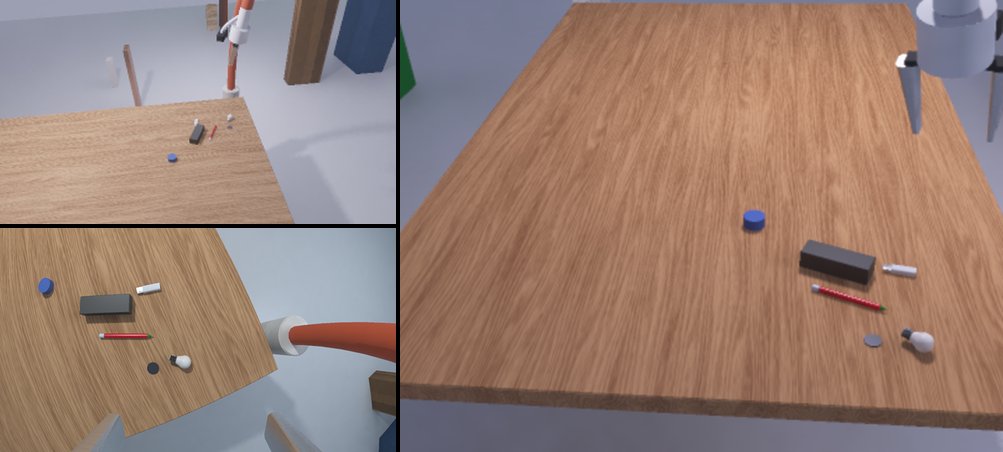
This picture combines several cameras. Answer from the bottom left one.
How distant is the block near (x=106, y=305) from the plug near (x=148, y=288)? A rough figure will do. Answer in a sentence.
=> The 3D distance between the plug near (x=148, y=288) and the block near (x=106, y=305) comes to 89 mm.
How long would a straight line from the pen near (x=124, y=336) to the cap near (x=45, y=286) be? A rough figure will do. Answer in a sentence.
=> The vector from the pen near (x=124, y=336) to the cap near (x=45, y=286) has a length of 221 mm.
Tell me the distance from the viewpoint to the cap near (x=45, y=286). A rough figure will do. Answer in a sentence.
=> Measured from the camera, the cap near (x=45, y=286) is 345 mm away.
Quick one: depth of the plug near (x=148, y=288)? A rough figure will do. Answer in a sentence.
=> The photo places the plug near (x=148, y=288) at a depth of 381 mm.
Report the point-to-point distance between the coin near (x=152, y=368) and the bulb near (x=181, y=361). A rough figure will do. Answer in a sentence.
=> A straight line from the coin near (x=152, y=368) to the bulb near (x=181, y=361) would be 61 mm long.
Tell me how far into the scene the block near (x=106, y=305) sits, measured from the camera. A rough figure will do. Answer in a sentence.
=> The block near (x=106, y=305) lies at roughly 352 mm from the camera.
